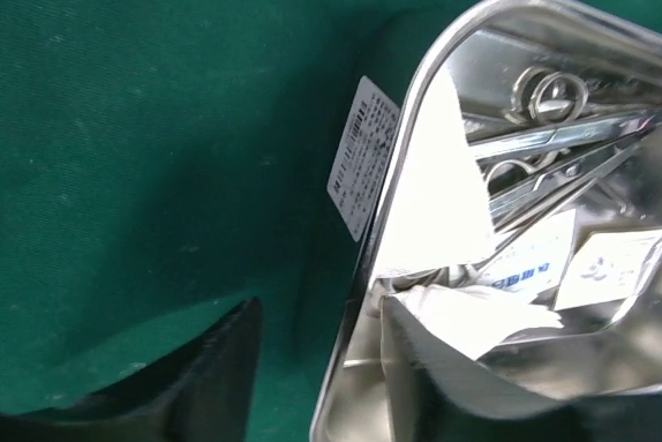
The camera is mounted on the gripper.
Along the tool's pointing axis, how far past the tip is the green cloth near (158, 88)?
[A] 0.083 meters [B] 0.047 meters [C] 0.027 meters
[C] 0.027 meters

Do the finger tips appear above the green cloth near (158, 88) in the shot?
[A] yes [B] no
[B] no

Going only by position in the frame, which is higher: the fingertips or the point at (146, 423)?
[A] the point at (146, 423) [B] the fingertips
[B] the fingertips

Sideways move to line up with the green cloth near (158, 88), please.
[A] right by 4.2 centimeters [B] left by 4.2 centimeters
[B] left by 4.2 centimeters

